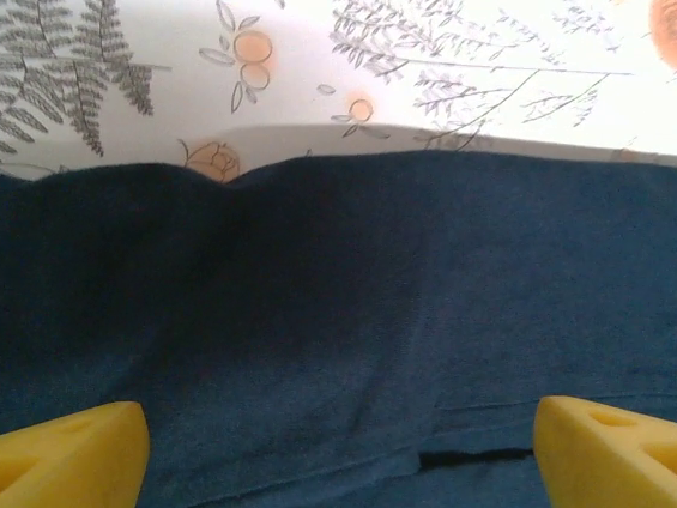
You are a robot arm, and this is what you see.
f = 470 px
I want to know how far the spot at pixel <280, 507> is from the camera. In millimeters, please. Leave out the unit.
132
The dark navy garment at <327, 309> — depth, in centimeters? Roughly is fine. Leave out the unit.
14
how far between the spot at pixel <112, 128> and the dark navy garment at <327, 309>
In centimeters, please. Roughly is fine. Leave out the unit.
9
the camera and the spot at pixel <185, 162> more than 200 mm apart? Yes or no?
No
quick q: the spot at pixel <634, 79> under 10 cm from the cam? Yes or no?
No
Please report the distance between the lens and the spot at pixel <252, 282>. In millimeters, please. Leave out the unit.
137
